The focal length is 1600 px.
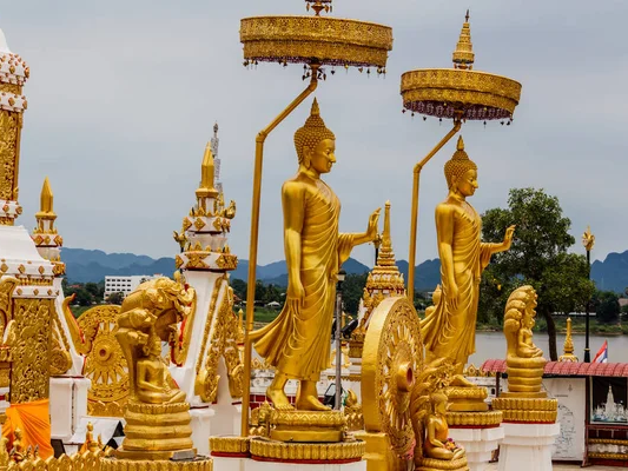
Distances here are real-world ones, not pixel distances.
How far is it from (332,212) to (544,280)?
28.5m

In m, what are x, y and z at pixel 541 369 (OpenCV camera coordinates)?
(2.02, 1.19, 14.23)

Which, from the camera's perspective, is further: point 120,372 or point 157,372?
point 120,372

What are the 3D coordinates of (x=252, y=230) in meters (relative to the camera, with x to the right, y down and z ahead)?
(-0.40, -0.03, 10.37)

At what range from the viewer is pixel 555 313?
136 feet

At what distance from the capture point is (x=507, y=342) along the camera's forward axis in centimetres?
1421

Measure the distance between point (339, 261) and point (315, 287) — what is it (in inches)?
13.3

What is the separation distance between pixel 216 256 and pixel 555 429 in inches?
160

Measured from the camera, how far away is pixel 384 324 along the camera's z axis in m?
10.4

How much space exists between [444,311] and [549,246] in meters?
25.9

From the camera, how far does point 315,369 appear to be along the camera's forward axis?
10219 mm

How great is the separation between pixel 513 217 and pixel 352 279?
693cm

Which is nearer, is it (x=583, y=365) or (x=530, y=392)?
(x=530, y=392)

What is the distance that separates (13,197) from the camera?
569 inches

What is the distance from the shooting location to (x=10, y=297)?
14.2 metres

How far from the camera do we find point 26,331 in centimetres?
1492

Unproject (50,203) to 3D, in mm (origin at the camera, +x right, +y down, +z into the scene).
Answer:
(-2869, -352, 17443)

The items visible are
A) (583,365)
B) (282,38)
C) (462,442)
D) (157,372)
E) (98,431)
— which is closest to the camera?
(157,372)

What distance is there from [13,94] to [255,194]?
4.90 metres

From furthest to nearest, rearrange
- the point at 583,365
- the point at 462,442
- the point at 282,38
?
1. the point at 583,365
2. the point at 462,442
3. the point at 282,38

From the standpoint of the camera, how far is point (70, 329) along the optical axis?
634 inches

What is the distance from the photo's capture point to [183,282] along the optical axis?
16503 millimetres

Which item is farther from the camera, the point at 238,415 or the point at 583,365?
the point at 583,365
